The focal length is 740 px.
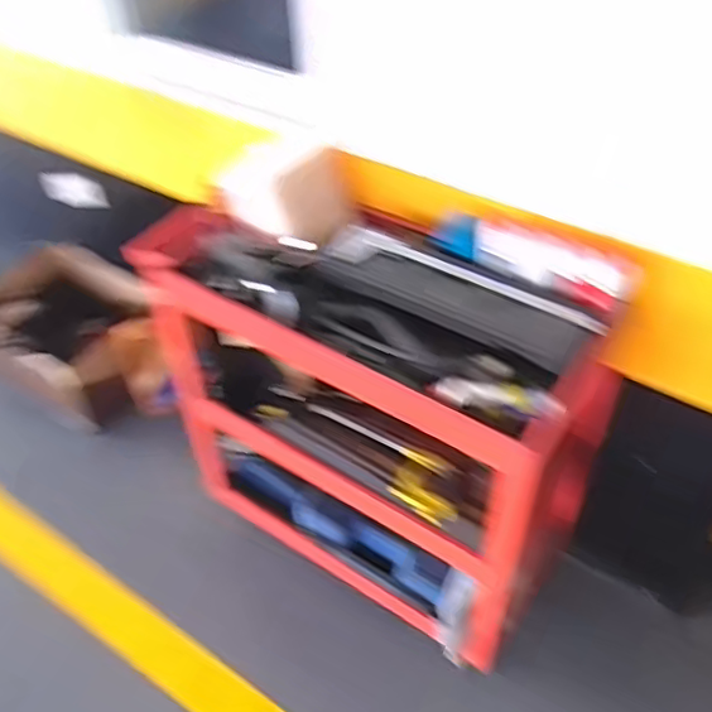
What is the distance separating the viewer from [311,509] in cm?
157.1

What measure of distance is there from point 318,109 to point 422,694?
1.334 metres

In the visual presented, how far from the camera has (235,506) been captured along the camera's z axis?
1712 millimetres

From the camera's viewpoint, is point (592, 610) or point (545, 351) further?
point (592, 610)

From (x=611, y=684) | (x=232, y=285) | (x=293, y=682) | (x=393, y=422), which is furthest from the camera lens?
(x=293, y=682)

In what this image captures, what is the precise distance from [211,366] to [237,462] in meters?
0.237

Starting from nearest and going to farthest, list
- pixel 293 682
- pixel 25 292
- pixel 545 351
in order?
pixel 545 351, pixel 293 682, pixel 25 292

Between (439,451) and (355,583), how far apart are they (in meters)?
0.424

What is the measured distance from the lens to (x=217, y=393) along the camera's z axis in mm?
1414

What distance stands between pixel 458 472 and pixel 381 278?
37.6cm

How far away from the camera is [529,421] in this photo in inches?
39.35

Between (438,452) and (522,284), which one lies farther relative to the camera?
(438,452)

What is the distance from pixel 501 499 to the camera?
105.1cm

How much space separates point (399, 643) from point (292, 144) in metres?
1.164

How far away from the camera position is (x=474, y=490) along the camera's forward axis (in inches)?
50.28

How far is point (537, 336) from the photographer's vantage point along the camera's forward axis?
42.67 inches

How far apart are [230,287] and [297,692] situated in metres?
1.145

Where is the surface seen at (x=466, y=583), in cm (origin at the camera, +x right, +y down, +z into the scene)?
(20.7, 42.8, 138.0)

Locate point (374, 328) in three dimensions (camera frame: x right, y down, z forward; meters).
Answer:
(0.029, -0.043, 1.174)

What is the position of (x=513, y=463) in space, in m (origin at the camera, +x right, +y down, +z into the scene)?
(0.221, 0.152, 1.033)

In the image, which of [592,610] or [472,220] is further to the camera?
[592,610]

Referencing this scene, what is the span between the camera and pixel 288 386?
1.414m

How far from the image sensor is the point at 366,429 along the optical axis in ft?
4.581
